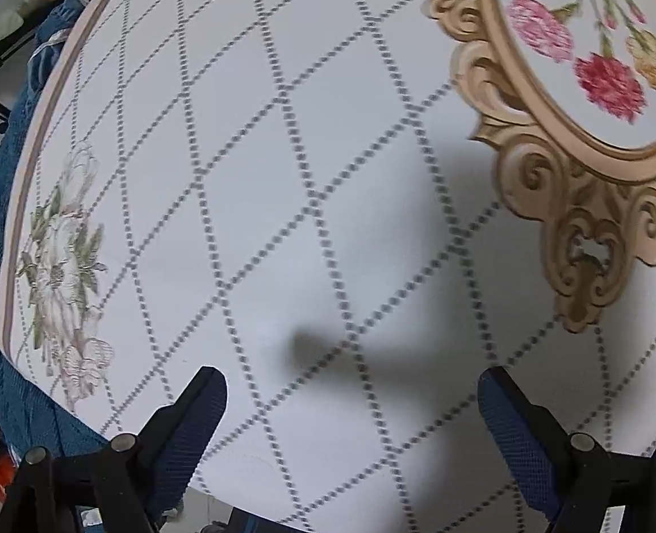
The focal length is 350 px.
Taking 13 cm as the threshold, is the gold-framed flower motif @ 592,74 beyond it from the camera? Don't guess: give "missing" if it isn't shown. -> Yes.
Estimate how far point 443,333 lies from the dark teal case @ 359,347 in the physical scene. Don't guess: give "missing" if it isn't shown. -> missing
